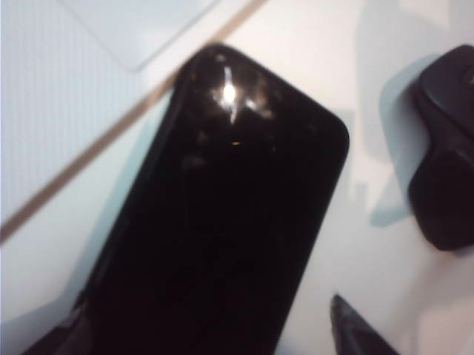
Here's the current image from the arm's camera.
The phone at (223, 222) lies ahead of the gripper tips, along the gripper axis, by 4.1 centimeters.
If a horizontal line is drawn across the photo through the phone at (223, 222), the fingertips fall below it.
